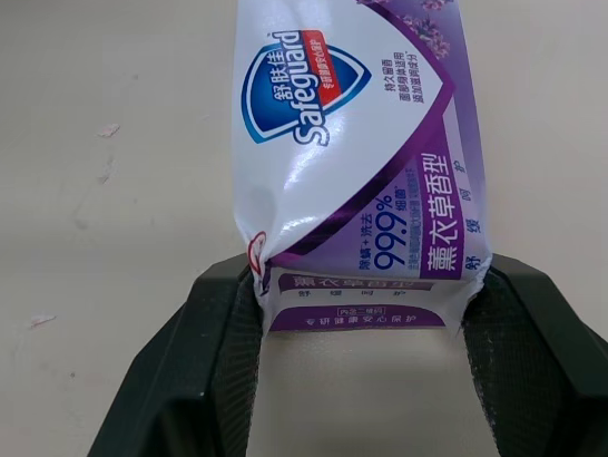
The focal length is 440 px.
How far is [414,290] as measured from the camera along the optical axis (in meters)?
0.082

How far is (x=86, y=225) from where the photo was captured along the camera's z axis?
0.127m

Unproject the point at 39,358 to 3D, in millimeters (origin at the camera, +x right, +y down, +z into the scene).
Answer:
(-66, 32, 109)

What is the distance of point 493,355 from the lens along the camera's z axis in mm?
78

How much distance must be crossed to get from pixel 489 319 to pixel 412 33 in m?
0.065

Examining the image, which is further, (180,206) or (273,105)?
(180,206)

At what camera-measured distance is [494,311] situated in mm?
78

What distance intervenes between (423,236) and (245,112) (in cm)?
4.5

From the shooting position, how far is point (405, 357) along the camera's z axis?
0.102 meters

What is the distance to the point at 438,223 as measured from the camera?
0.254 ft

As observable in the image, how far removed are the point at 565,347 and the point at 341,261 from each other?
1.45 inches

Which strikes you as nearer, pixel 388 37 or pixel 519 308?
pixel 519 308

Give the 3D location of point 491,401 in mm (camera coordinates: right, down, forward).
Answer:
(35, 33, 79)

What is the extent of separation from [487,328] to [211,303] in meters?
0.052

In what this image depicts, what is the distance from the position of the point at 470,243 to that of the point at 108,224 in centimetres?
10.0

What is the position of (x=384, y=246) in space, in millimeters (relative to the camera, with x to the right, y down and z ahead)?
(14, 3, 77)

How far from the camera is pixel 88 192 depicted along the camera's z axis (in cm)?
13.2

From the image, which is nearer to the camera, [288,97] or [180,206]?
[288,97]

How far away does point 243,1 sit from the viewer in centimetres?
10.4

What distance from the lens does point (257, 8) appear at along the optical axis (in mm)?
102

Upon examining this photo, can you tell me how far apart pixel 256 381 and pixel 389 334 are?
0.034m
